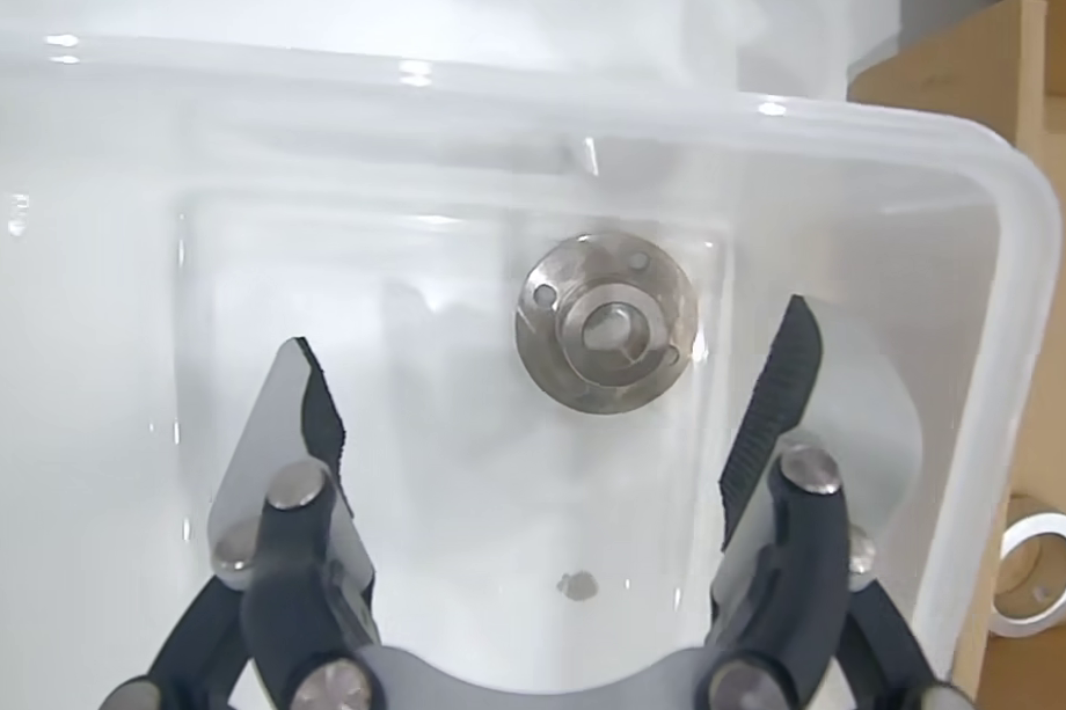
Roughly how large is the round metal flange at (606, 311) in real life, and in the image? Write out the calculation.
Real size ≈ 6.0 cm
Endpoints: (606, 232), (606, 412)
Size in the image = 412 − 232 = 180 px
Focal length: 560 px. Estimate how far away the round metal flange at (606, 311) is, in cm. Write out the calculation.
Distance from the camera = focal length × real size / size in the image = 560 × 6.0 / 180 = 18.7 cm
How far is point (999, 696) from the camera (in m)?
0.175
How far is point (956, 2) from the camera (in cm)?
17.4
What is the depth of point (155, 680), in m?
0.068
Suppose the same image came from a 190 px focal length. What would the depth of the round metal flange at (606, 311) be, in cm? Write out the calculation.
Distance from the camera = focal length × real size / size in the image = 190 × 6.0 / 180 = 6.3 cm
